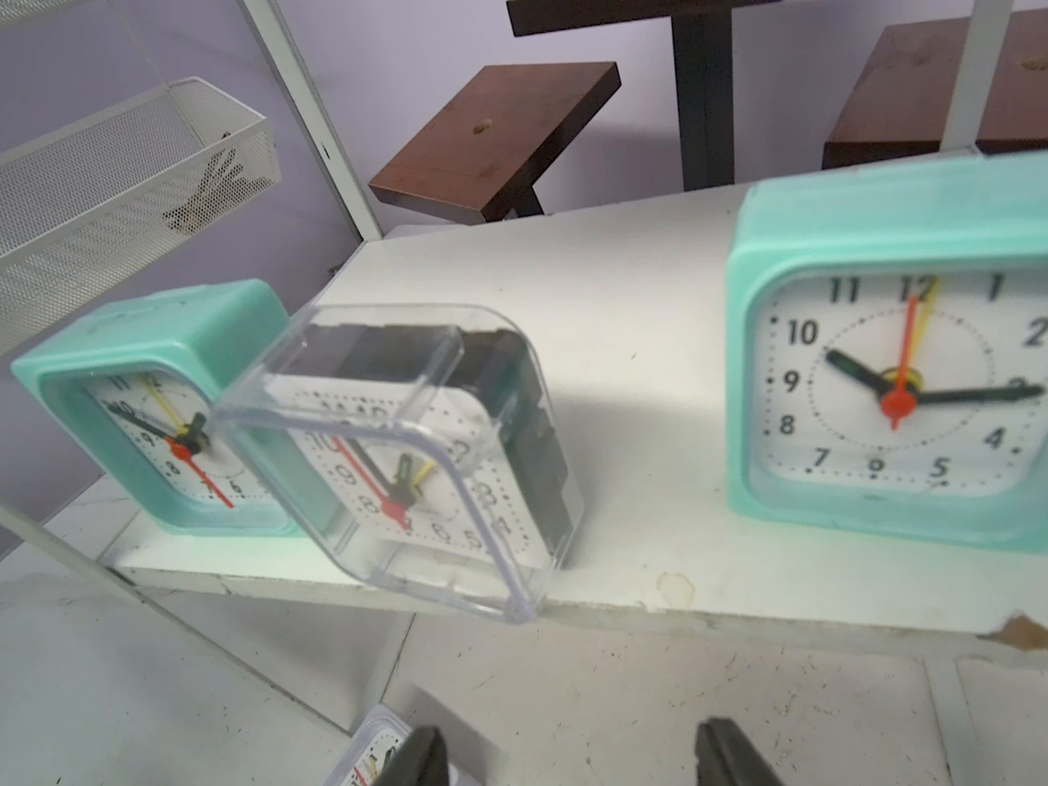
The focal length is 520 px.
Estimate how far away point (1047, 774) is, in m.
0.206
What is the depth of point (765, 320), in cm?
9.9
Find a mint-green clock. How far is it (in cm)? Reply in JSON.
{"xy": [130, 375], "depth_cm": 12.4}
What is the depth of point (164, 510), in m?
0.155
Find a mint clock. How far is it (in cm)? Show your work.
Position in the image: (956, 301)
Opposite edges: (973, 157), (973, 545)
Size in the image = 545 − 157 = 388 px
Physical size ≈ 6.6 cm
Depth = focal length × physical size ÷ size in the image = 520 × 6.6 ÷ 388 = 8.8 cm
